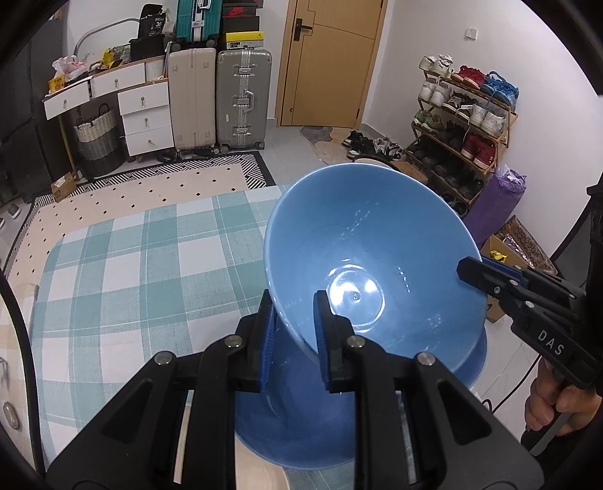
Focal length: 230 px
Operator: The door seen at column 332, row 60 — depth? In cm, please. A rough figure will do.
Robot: Somewhere near 201 centimetres.
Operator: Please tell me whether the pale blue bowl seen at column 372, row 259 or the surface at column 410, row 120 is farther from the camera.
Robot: I think the surface at column 410, row 120.
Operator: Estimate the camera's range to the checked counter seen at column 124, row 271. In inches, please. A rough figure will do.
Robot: The checked counter seen at column 124, row 271 sits about 15 inches away.
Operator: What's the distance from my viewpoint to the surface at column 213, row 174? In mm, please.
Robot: It's 1606 millimetres away.
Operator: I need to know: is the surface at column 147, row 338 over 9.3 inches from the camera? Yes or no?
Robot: yes
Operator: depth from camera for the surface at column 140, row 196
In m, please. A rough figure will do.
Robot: Roughly 1.34 metres.
